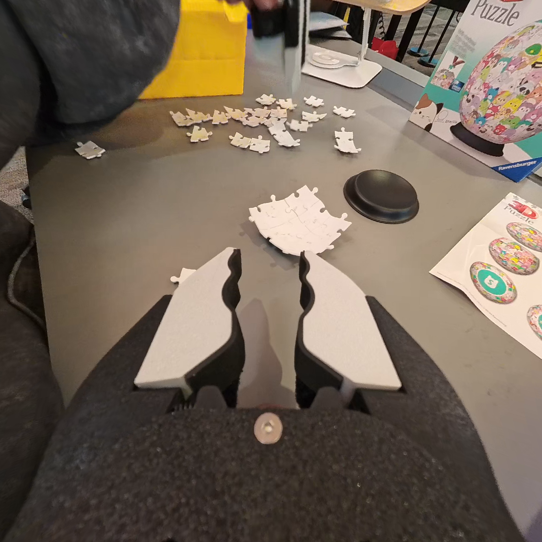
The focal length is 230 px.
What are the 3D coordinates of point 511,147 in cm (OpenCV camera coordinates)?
(32.1, -16.5, 30.4)

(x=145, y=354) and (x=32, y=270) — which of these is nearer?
(x=145, y=354)

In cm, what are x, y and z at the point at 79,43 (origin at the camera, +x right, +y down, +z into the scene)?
(-17.2, -20.5, 20.5)

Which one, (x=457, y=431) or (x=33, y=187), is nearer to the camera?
(x=457, y=431)

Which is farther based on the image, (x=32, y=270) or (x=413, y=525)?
(x=32, y=270)

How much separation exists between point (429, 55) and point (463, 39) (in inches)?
138.72

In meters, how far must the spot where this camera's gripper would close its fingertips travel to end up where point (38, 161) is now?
0.334

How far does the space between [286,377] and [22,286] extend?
0.760ft

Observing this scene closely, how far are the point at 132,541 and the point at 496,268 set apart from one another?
32.3 centimetres

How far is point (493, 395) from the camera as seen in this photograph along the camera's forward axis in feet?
0.555

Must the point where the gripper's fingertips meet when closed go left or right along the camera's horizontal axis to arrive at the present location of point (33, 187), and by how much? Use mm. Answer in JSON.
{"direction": "left", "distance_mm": 263}

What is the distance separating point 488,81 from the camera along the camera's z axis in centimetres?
29.6

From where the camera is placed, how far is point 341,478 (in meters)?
0.043

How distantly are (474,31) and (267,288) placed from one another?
419 millimetres

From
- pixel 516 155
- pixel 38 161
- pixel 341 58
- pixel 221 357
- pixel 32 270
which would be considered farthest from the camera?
pixel 341 58

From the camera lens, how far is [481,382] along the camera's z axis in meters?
0.173

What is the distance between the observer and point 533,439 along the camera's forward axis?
156mm

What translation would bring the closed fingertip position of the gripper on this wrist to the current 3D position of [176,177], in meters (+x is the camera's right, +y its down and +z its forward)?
(-0.115, -0.104, 0.134)

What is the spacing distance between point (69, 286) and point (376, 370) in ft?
0.785

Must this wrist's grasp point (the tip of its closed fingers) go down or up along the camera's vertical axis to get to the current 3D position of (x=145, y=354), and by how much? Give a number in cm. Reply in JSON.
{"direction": "down", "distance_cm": 3.5}

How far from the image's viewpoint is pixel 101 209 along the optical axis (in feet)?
0.793

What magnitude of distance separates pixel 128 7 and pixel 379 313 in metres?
0.328

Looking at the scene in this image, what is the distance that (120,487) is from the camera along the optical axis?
0.041 meters

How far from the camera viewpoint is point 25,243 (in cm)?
21.5

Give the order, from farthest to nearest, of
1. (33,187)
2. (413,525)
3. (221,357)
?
(33,187) > (221,357) > (413,525)

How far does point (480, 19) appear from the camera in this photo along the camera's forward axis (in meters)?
0.280

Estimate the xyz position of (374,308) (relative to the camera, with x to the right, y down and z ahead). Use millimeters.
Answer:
(39, 14, 87)
